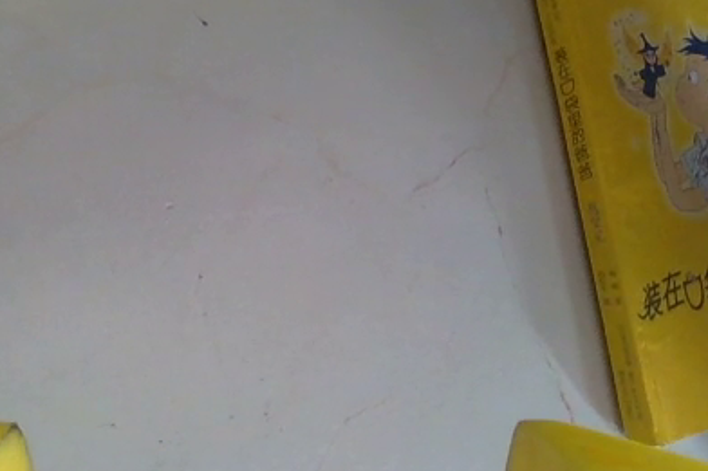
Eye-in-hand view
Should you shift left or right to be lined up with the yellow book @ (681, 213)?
right
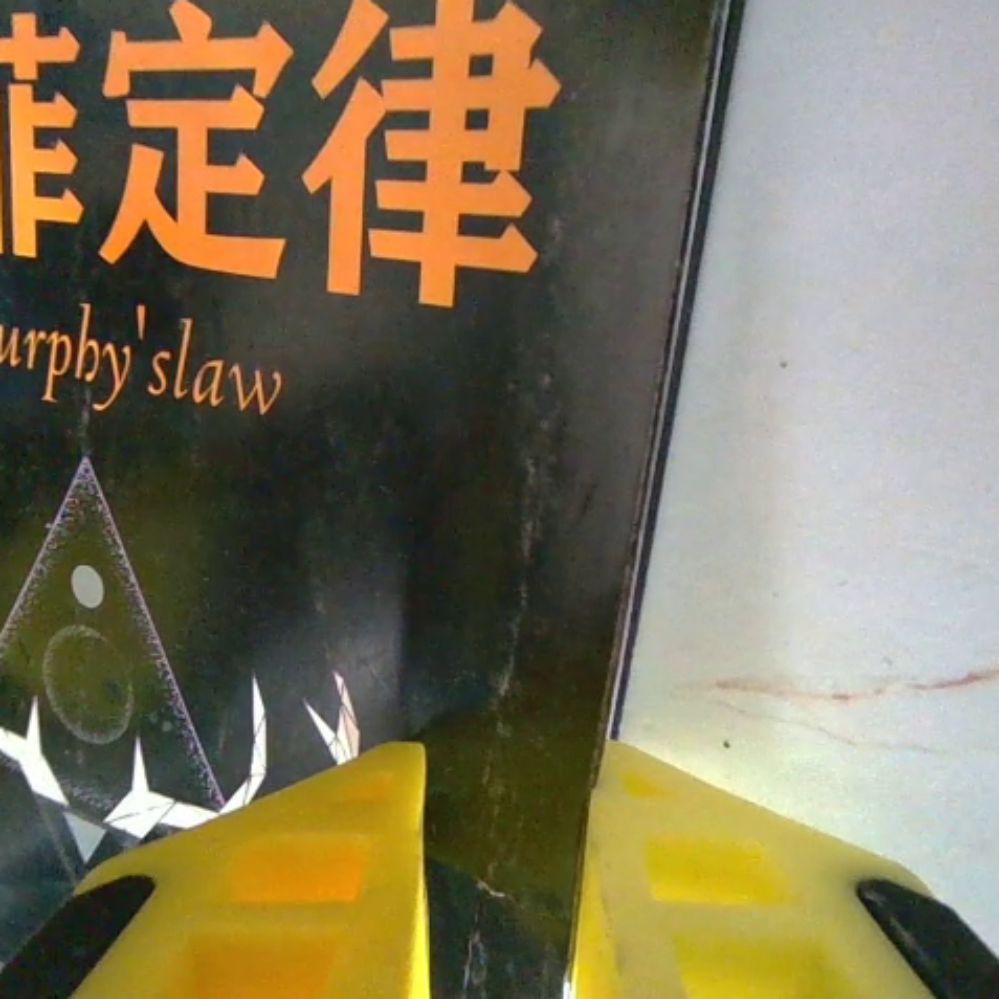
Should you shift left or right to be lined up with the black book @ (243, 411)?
left
